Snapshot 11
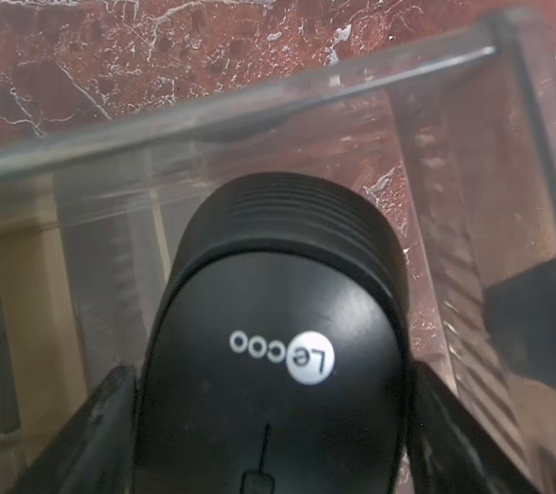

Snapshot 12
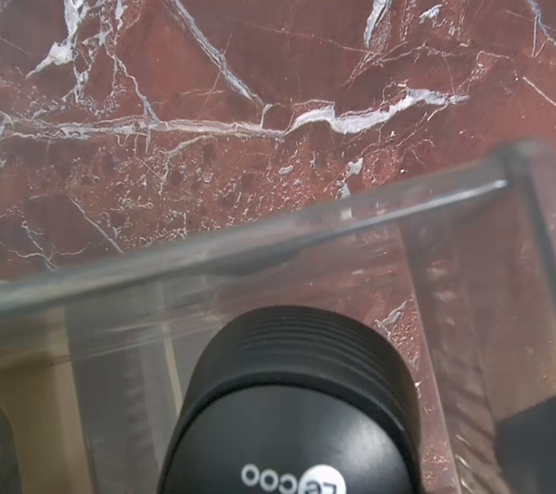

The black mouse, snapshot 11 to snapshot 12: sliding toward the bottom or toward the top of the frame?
toward the bottom
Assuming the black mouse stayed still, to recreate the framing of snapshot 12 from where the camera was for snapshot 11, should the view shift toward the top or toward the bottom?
toward the top
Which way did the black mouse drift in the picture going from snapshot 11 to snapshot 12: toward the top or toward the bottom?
toward the bottom
